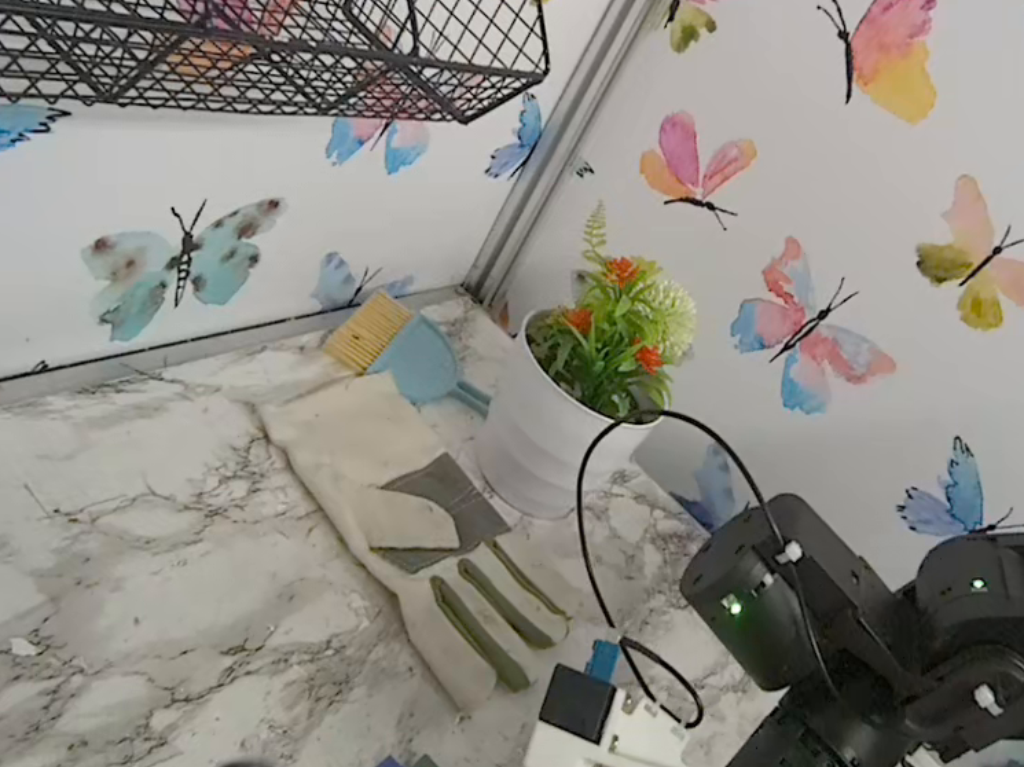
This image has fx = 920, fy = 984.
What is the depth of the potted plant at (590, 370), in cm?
68.0
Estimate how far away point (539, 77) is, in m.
0.51
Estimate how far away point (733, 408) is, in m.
0.90
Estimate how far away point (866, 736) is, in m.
0.39
